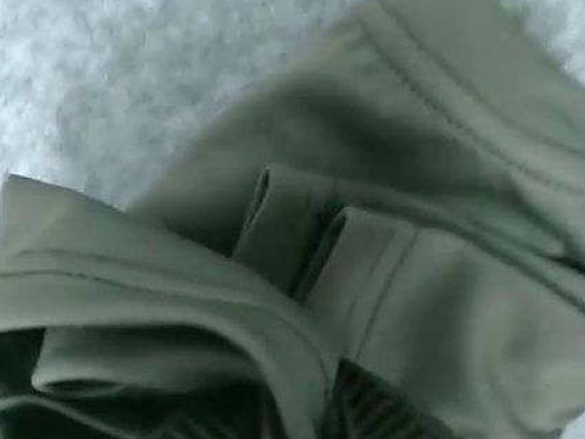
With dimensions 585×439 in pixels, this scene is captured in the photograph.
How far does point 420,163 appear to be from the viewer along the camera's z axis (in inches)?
5.81

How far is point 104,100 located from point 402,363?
0.107 meters

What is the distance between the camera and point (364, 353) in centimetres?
15.1

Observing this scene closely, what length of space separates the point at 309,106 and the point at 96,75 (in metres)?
0.065

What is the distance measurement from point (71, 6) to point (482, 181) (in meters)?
0.119

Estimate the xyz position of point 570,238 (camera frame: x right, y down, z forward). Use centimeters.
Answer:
(6.4, 0.4, 14.1)

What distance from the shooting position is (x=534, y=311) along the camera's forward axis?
0.450ft

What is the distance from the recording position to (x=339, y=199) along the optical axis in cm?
15.1

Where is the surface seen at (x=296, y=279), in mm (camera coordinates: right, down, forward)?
(1, 15, 154)

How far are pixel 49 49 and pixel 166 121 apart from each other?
3.7 cm

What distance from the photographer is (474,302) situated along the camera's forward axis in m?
0.141

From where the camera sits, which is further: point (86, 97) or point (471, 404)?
point (86, 97)

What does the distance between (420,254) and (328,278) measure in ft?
0.074

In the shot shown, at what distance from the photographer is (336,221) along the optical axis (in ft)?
0.487

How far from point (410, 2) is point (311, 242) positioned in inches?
2.38

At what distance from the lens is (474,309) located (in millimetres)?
141

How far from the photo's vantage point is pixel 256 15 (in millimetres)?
173

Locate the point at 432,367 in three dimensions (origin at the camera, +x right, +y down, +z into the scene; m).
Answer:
(0.033, 0.035, 0.145)

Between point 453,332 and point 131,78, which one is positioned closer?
point 453,332

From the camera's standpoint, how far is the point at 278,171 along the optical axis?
5.95 inches

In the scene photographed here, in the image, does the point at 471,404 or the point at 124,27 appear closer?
the point at 471,404
